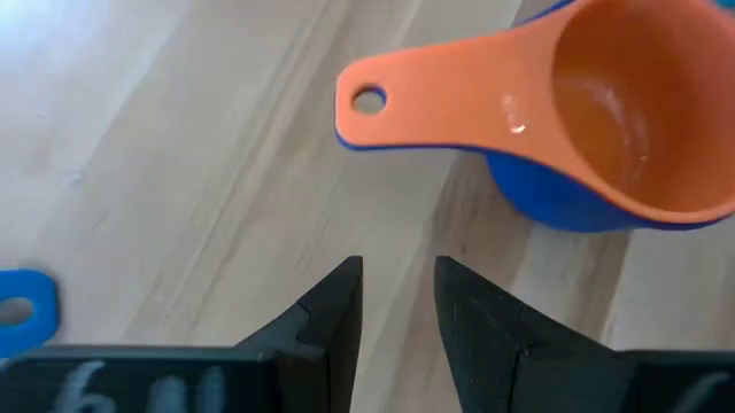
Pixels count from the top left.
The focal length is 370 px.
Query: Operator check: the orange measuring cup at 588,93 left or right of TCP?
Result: right
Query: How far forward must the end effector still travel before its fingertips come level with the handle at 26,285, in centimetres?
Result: 1.7 centimetres
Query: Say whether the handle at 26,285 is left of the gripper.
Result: yes
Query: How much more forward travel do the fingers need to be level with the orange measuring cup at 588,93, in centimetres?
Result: 6.5 centimetres
